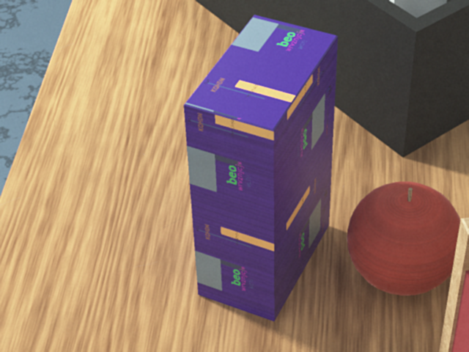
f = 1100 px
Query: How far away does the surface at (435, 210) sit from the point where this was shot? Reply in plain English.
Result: Relative to the camera, the surface at (435, 210) sits at a depth of 716 millimeters.
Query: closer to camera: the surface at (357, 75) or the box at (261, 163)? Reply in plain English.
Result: Comparing how far the surface at (357, 75) and the box at (261, 163) are from the camera, the nearer is the box at (261, 163).
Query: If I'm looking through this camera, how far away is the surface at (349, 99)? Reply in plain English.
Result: The surface at (349, 99) is at a depth of 881 millimeters.
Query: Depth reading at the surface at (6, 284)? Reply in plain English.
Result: In this image, the depth of the surface at (6, 284) is roughly 771 millimeters.
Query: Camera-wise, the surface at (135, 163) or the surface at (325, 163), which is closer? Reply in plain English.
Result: Between the surface at (135, 163) and the surface at (325, 163), the one closer to the camera is the surface at (325, 163).
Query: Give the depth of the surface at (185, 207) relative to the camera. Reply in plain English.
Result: Along the camera's viewing axis, the surface at (185, 207) is 821 millimeters out.
